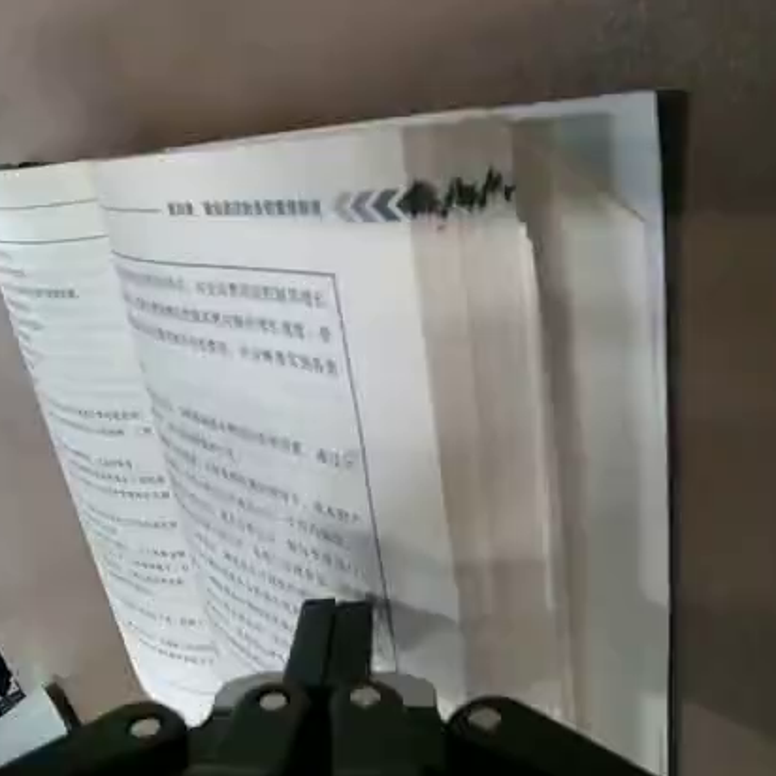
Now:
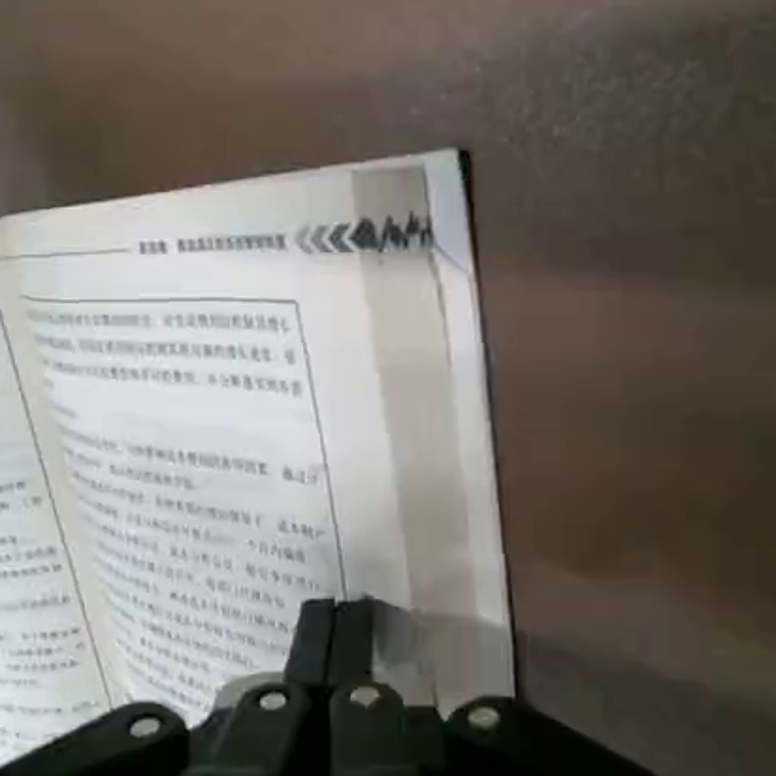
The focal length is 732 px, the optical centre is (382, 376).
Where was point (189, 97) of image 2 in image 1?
[322, 54]
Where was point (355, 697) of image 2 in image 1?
on the gripper
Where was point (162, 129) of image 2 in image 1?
[289, 89]
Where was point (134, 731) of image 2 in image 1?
on the gripper
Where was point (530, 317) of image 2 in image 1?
[728, 265]
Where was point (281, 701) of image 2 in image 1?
on the gripper
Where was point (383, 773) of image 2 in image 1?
on the gripper
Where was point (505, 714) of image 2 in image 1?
on the gripper
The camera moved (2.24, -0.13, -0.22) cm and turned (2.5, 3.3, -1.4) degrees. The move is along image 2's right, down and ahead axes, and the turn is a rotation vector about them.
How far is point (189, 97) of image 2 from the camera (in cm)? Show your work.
Same point in image 1: (322, 54)
Lens distortion: small
Without the rotation = (322, 54) rotated by (-2.5, -3.3, 1.4) degrees = (288, 88)
Shift in x = 288 - 189 = 99 px
Pixels from centre = 288 - 382 = -94 px
Depth = (focal length * move right - pixels from centre * move ahead) / shift = (732 * 2.24 - (-94) * (-0.22)) / 99 = (1639.68 - 20.68) / 99 = 1619 / 99 = 16.4 cm
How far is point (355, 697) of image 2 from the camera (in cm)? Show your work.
Same point in image 1: it moves with the camera, so can't triangulate
Depth: about 10.8 cm
